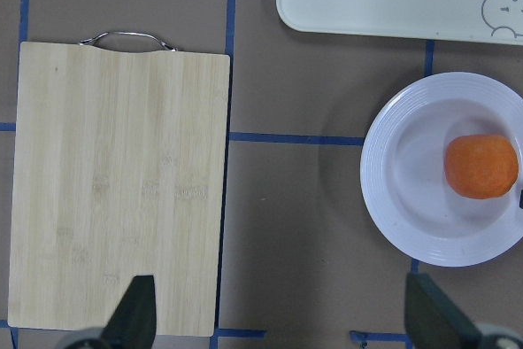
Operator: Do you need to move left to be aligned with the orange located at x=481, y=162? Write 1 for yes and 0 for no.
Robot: 0
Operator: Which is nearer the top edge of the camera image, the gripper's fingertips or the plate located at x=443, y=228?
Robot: the plate located at x=443, y=228
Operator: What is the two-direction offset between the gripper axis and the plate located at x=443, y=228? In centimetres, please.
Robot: 21.9 centimetres right and 8.6 centimetres down
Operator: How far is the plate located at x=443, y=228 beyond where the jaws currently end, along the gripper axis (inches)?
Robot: 12.5 inches
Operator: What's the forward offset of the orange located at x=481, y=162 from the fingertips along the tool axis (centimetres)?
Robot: 27.4 centimetres
